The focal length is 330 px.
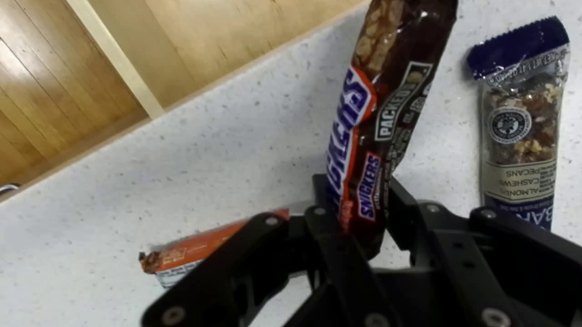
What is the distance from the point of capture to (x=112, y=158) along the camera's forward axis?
0.641 ft

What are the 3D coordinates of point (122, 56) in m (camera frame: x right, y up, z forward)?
(-0.121, 0.072, 0.233)

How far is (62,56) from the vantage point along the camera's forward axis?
100.6cm

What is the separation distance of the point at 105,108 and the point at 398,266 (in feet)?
3.62

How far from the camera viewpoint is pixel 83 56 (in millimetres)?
1001

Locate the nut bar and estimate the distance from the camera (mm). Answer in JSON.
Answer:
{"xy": [523, 132], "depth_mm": 167}

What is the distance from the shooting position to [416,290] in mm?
87

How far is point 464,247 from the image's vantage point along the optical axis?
9.5 centimetres

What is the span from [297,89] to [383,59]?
2.85 inches

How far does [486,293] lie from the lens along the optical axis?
76 millimetres

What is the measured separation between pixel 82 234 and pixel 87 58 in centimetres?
98.7

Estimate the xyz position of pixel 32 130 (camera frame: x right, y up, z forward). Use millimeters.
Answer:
(-867, 98, 1103)

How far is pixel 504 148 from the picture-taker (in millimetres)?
174

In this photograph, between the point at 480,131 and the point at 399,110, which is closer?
the point at 399,110

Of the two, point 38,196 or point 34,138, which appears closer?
point 38,196

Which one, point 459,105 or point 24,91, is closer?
point 459,105

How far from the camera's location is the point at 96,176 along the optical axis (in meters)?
0.20

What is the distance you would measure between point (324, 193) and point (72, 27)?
1126 mm
